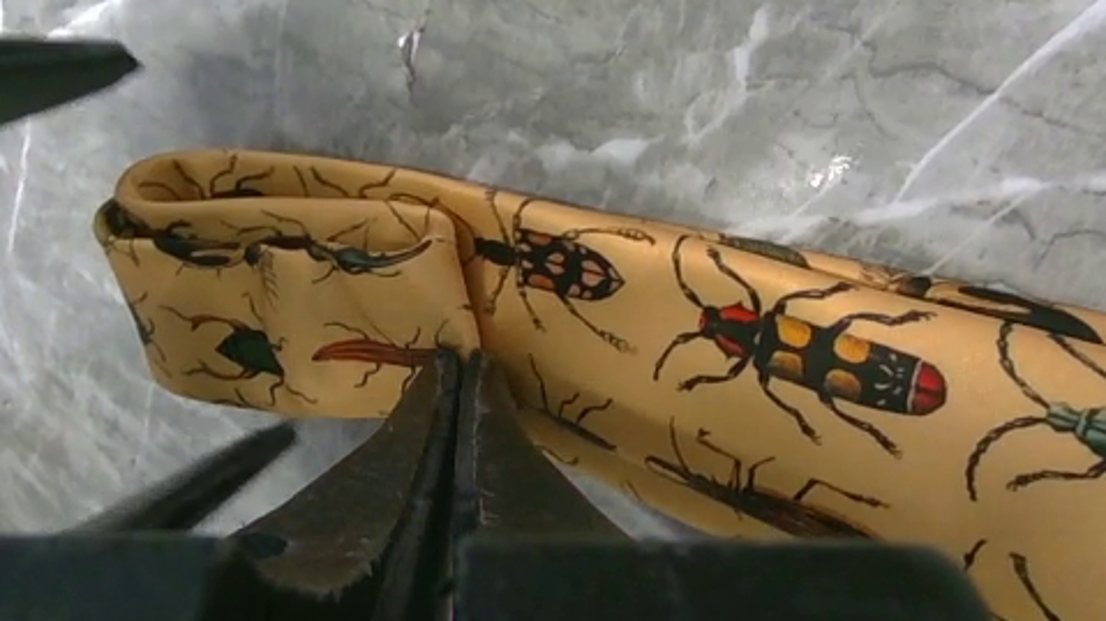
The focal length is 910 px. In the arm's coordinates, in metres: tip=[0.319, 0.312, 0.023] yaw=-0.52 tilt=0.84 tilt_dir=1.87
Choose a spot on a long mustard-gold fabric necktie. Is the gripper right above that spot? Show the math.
Long mustard-gold fabric necktie: pixel (758, 386)
Where the gripper would land: (499, 358)
Offset right in the picture ≈ 0.050 m
Offset up in the picture ≈ 0.015 m, after correcting for the viewing angle (in raw pixels, the point is below the landing spot)
Picture right, in the arm's axes = (cos(yaw), sin(yaw)) = (cos(-0.52), sin(-0.52)) = (0.868, -0.497)
Picture up, in the arm's axes = (-sin(yaw), cos(yaw)) = (0.497, 0.868)
Move = offset right × picture right + offset up × picture up = 0.050 × (0.868, -0.497) + 0.015 × (0.497, 0.868) = (0.051, -0.012) m
Target = tip + move = (0.319, 0.312) + (0.051, -0.012) = (0.370, 0.300) m
Length of the move = √(0.051² + (-0.012)²) = 0.052 m
Lined up (within 0.02 m)? 0.052 ≥ 0.02, so no
